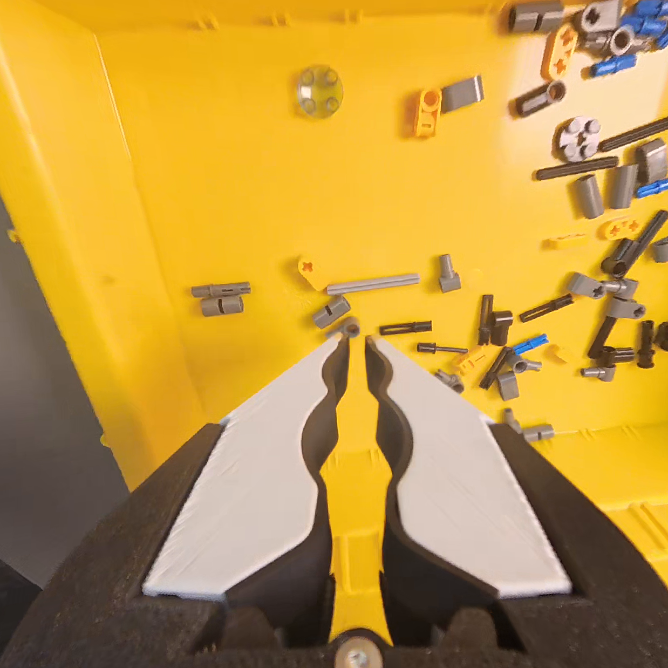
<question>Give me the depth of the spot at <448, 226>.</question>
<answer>180 millimetres</answer>
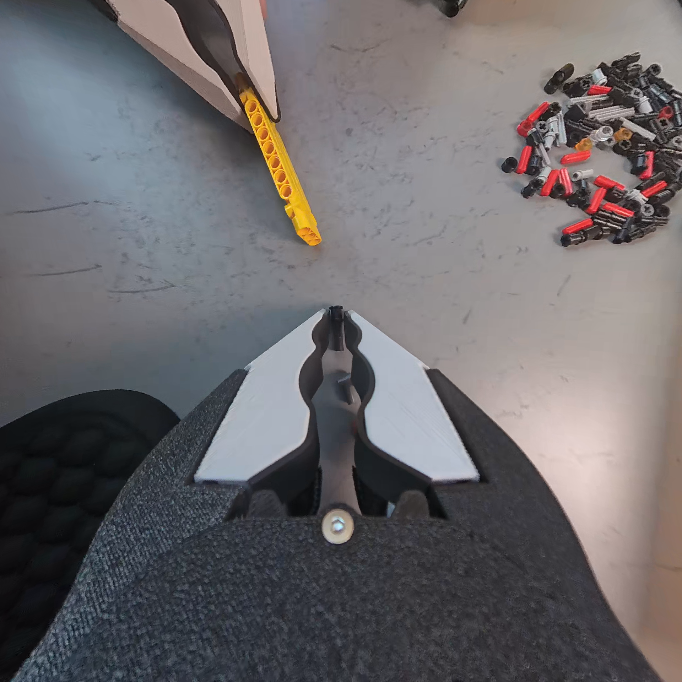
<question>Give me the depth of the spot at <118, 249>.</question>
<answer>156 millimetres</answer>
